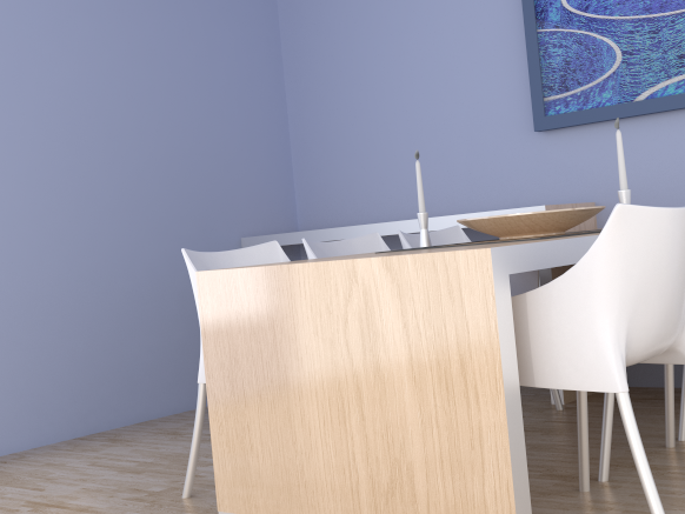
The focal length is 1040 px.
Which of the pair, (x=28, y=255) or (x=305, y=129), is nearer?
(x=28, y=255)

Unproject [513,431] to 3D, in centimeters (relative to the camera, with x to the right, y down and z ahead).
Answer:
(39, 40, 241)

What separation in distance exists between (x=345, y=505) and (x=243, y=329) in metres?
0.56

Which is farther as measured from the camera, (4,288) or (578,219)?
(4,288)

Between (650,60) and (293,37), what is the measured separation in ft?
7.03

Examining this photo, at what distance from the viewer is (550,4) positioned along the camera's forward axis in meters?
4.74

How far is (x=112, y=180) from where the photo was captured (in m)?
4.94

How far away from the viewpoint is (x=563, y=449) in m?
3.53

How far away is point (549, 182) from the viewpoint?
489 centimetres

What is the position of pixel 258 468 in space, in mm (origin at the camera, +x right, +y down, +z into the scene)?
(-235, 590, 2922)

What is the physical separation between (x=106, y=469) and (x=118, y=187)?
1.56 meters

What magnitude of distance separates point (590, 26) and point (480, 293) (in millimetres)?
2592

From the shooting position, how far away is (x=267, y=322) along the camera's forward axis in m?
2.86

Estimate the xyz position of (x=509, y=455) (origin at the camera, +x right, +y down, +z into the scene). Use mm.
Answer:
(380, 453, 2397)

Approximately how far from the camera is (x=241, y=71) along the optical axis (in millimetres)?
5650

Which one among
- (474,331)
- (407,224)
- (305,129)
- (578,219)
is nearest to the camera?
(474,331)

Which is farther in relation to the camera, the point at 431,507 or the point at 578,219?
the point at 578,219

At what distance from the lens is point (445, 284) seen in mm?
2475

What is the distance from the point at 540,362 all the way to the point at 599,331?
17 cm

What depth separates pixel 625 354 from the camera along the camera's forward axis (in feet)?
7.91

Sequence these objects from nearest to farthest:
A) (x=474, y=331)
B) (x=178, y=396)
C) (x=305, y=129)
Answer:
1. (x=474, y=331)
2. (x=178, y=396)
3. (x=305, y=129)

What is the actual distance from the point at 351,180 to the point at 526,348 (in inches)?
126

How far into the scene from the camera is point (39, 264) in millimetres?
4602
